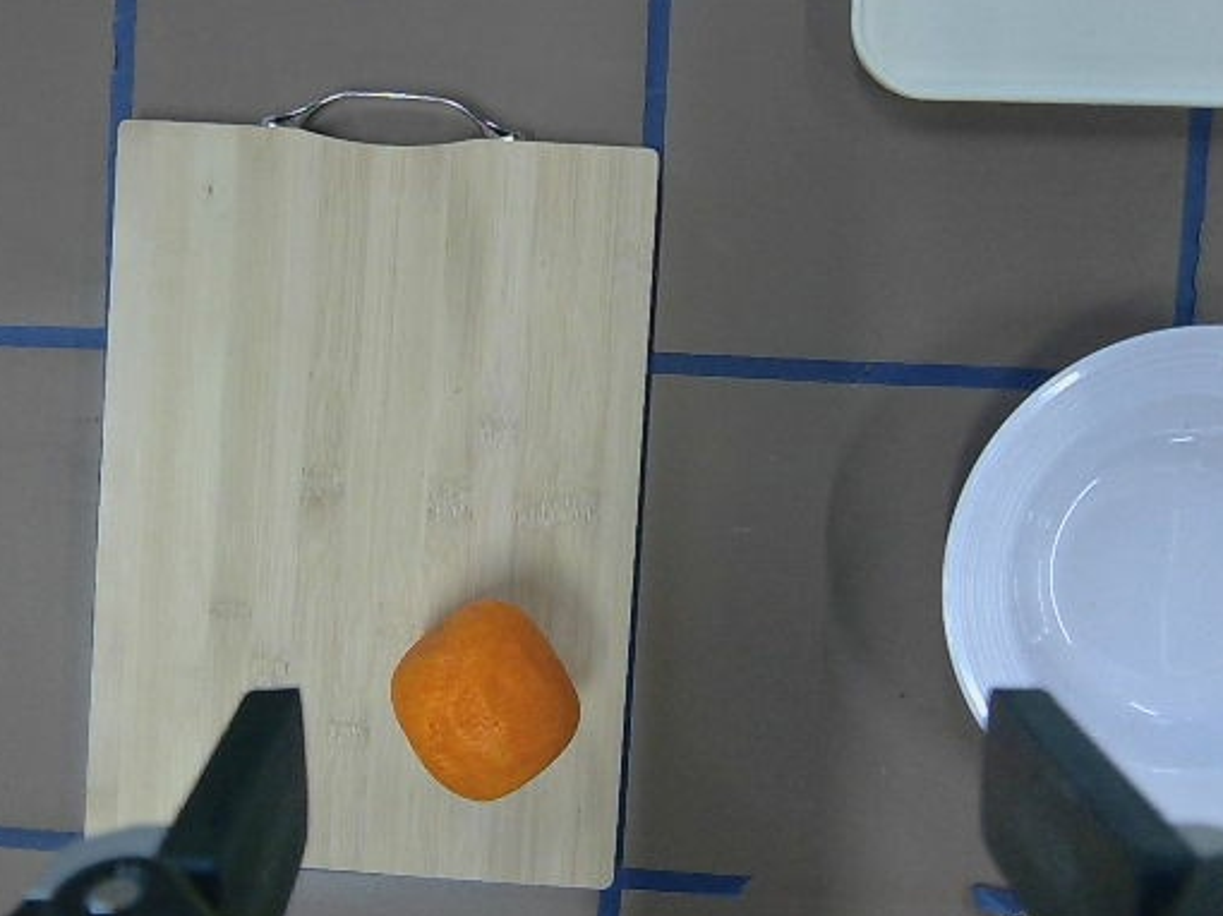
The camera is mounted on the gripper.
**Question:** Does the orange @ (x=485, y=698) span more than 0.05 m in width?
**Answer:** yes

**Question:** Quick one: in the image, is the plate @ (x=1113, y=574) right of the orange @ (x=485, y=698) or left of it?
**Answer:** right

